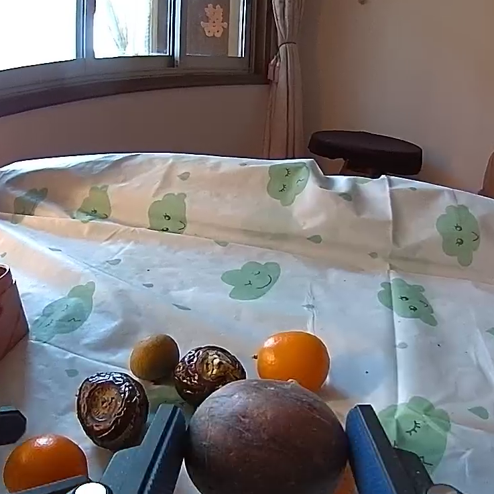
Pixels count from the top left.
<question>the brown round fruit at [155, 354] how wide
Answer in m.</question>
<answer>0.028 m</answer>
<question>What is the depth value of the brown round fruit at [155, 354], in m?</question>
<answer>0.219 m</answer>
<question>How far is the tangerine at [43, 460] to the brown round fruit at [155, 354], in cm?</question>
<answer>9.0 cm</answer>
